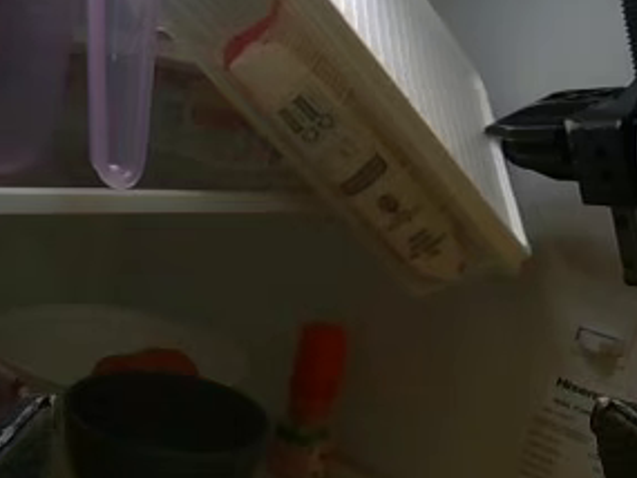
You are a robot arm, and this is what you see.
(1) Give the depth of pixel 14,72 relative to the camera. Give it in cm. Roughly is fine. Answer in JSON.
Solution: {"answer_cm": 31}
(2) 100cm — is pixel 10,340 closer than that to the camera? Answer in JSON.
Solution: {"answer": true}
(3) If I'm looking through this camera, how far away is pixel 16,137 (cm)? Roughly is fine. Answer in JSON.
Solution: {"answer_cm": 32}
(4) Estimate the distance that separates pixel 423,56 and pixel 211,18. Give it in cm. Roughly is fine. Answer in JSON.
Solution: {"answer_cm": 10}
